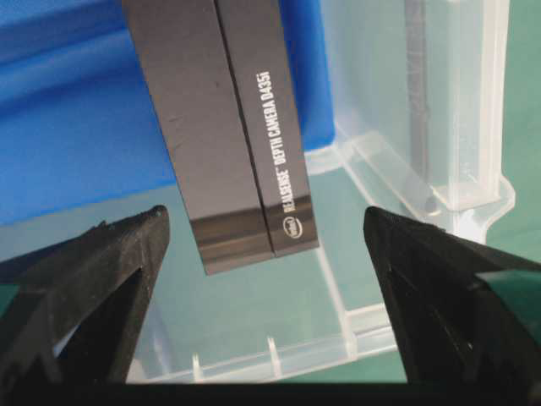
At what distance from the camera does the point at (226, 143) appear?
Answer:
210 millimetres.
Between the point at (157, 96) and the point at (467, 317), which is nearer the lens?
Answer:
The point at (467, 317).
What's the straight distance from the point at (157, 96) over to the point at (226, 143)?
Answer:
31 millimetres.
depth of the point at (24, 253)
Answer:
347 millimetres.
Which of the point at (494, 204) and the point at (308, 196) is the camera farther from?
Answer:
The point at (308, 196).
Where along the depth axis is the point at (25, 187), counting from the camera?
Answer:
298 millimetres.
